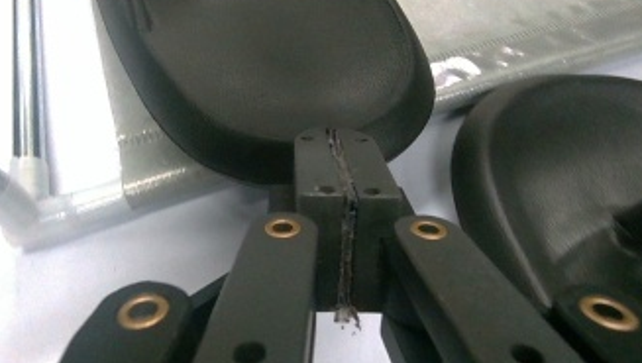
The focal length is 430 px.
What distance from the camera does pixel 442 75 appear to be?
0.17 m

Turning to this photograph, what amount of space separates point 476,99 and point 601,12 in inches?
3.30

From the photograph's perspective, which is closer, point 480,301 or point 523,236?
point 480,301

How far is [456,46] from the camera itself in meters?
0.18

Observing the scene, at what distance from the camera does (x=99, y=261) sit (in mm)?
126

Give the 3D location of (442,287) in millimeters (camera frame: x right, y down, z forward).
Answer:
(17, 15, 62)

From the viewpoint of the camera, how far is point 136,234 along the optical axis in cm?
13.1

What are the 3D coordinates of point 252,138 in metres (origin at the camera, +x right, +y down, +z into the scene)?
(-0.018, -0.012, 0.114)

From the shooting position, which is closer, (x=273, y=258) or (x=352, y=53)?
(x=273, y=258)

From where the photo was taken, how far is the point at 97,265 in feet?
0.41

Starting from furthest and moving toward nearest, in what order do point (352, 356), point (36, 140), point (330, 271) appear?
point (36, 140) → point (352, 356) → point (330, 271)

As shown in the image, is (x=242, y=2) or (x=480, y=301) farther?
(x=242, y=2)

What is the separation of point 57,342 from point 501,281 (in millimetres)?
115

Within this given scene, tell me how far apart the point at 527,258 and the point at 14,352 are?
141 mm

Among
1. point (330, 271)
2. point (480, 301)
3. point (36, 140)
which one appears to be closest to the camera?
point (480, 301)

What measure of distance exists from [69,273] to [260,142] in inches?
2.79

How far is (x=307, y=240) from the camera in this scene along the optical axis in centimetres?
7.2

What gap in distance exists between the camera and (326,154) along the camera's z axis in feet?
0.31

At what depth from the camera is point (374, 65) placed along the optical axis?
0.415ft

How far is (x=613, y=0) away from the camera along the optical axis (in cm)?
19.6

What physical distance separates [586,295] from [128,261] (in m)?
0.12

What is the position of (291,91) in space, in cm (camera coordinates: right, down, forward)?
(-0.8, -2.6, 12.0)

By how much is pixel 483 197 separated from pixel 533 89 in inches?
1.73
